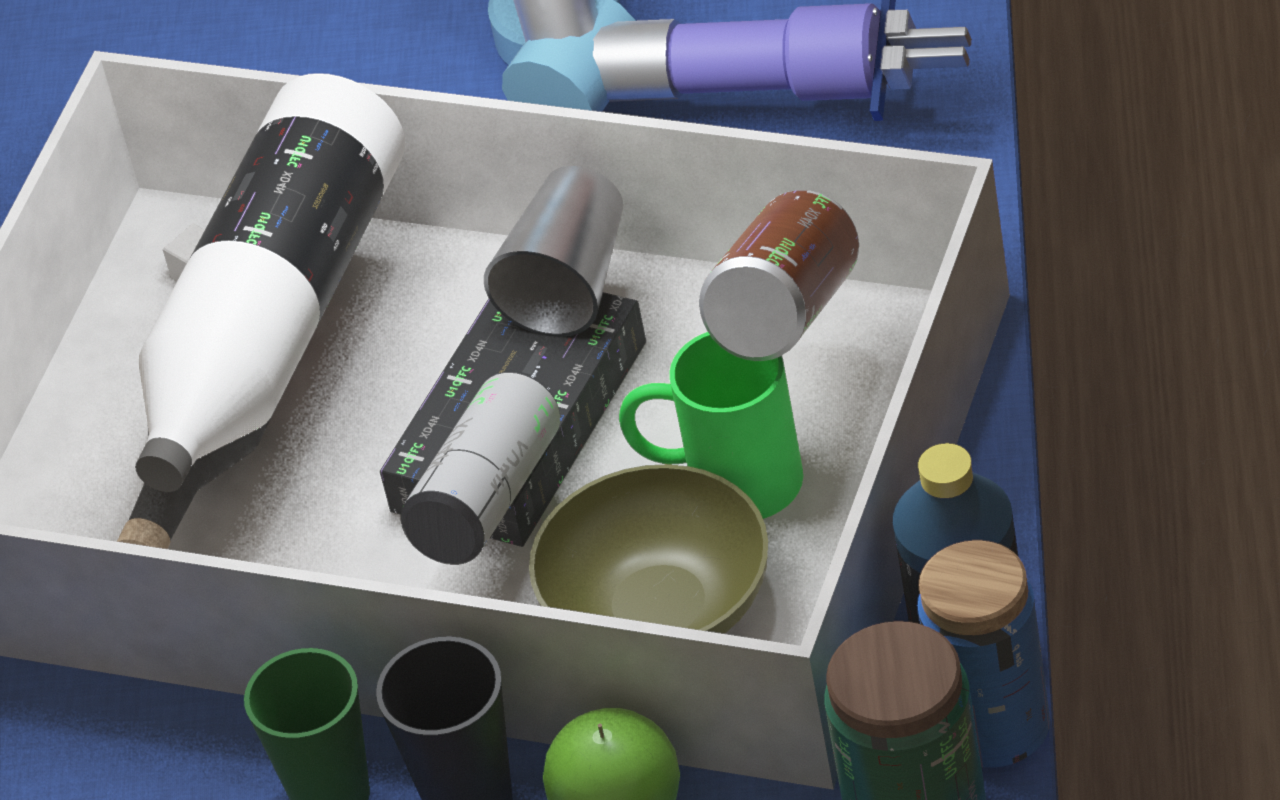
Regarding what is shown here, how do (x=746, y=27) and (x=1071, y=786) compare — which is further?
(x=1071, y=786)

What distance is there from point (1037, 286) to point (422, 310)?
1.194 metres

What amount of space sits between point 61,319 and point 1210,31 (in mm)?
1551

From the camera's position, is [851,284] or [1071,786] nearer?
[851,284]

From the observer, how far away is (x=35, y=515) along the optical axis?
3233 mm

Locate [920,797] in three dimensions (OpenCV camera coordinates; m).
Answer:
(0.157, 0.222, 2.893)

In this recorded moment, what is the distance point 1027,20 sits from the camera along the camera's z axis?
15.170 ft

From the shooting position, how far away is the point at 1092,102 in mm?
4542

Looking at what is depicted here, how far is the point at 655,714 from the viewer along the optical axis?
9.840ft

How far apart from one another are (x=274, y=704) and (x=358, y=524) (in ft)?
0.674

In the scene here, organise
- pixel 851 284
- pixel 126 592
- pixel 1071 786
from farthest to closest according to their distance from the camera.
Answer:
1. pixel 1071 786
2. pixel 851 284
3. pixel 126 592

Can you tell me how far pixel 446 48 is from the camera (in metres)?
3.474

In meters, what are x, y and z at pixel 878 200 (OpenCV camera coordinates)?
(0.148, -0.123, 3.208)

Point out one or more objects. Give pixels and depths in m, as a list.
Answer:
- mug [727, 422]: 3.080 m
- bottle [264, 271]: 3.126 m

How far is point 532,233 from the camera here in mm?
3183

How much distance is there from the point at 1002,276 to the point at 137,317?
56.2cm

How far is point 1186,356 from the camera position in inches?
170.18

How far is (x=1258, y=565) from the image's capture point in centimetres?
415.8
